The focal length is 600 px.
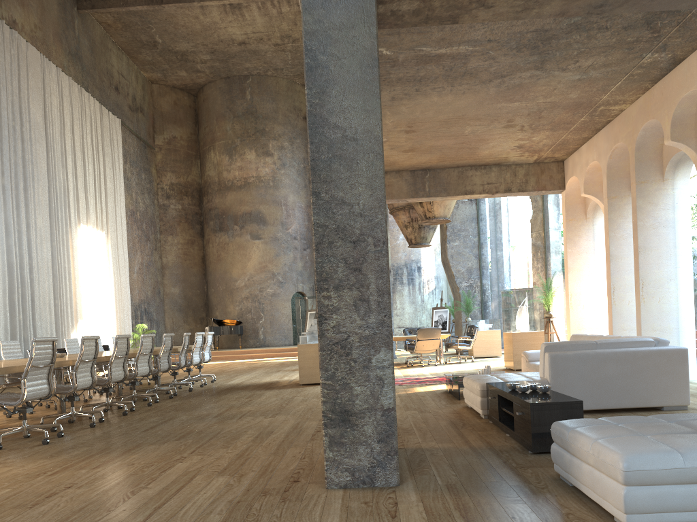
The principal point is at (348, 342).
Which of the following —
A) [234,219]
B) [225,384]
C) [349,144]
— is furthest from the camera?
[234,219]

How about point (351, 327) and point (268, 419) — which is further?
point (268, 419)

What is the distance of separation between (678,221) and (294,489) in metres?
32.4

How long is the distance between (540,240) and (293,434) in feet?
38.4

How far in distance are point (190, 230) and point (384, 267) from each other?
23.9 m

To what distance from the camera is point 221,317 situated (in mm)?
25383

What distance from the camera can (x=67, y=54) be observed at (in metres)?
17.7

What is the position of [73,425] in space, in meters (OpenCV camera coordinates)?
(-3.16, 0.97, 6.86)

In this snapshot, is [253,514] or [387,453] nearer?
[253,514]

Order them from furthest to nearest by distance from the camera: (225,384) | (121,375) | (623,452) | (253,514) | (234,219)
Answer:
(234,219), (225,384), (121,375), (253,514), (623,452)

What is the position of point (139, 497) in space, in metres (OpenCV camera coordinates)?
(-1.26, 0.94, 3.62)

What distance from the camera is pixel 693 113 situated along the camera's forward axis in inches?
283

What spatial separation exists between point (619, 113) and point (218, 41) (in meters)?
17.4

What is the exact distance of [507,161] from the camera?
10880 mm

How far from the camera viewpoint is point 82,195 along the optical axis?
17890 millimetres

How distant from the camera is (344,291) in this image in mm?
3568

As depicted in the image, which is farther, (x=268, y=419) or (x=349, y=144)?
(x=268, y=419)

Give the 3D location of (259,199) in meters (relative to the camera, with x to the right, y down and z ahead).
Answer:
(-3.67, -5.88, 24.69)

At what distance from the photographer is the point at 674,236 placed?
8.25 metres

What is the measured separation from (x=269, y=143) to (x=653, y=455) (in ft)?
79.6

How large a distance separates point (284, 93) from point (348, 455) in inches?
957

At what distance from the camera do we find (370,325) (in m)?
3.57

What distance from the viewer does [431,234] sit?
66.7 feet
